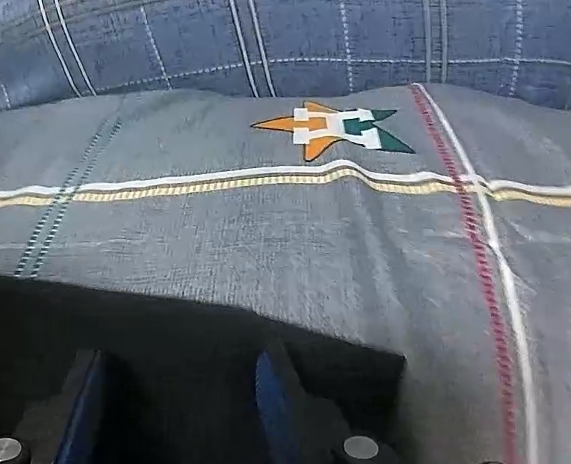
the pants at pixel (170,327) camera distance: 13.8 cm
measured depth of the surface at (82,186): 26.0 cm
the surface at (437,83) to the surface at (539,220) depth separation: 14.2 cm
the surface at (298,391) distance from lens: 9.9 cm
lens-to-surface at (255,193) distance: 24.9 cm
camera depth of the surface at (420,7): 33.5 cm
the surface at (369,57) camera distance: 36.6 cm
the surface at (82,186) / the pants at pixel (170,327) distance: 16.1 cm
